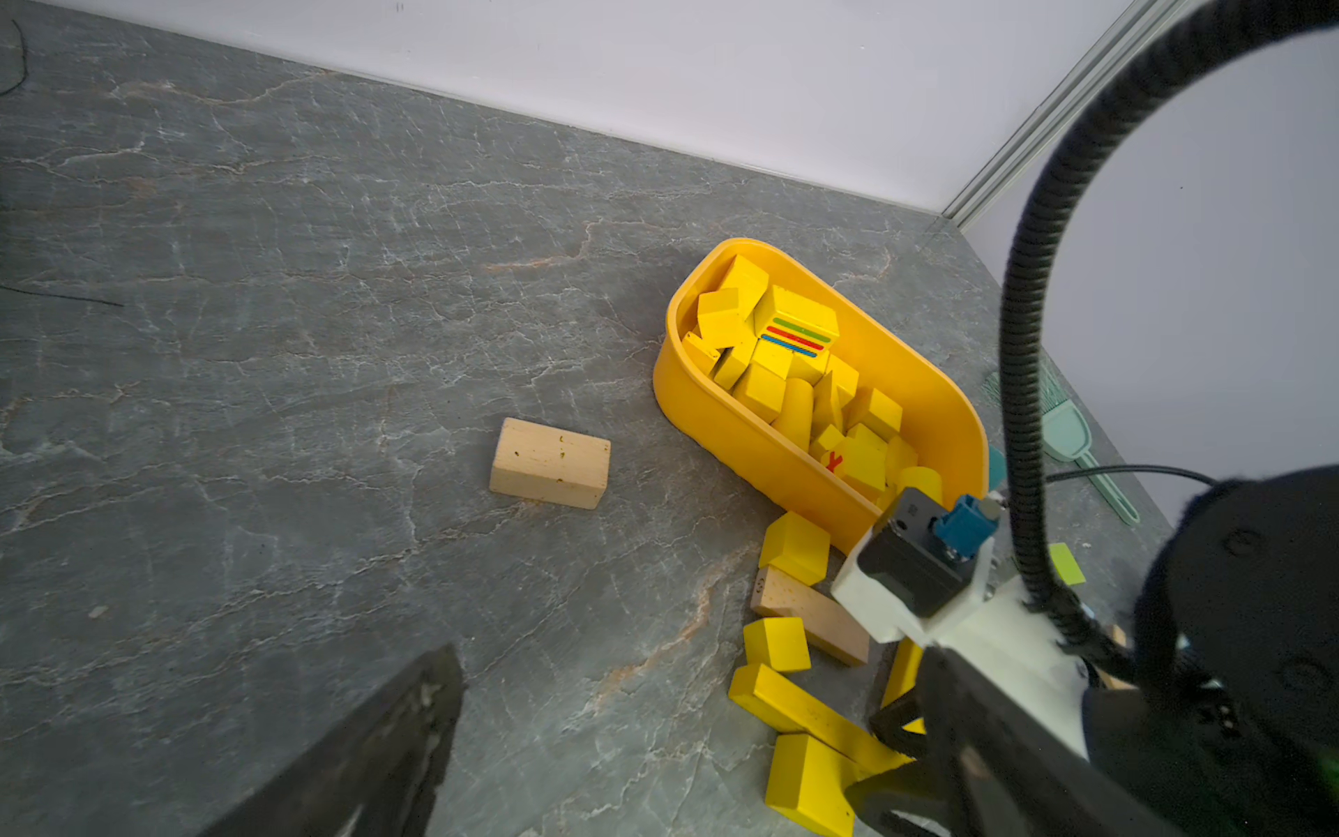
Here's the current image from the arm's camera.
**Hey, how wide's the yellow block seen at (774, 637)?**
Best guess: 3.4 cm.

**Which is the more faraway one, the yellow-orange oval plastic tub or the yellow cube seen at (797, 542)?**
Farther: the yellow-orange oval plastic tub

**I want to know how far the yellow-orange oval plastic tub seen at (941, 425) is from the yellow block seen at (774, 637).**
I'd say 22.8 cm.

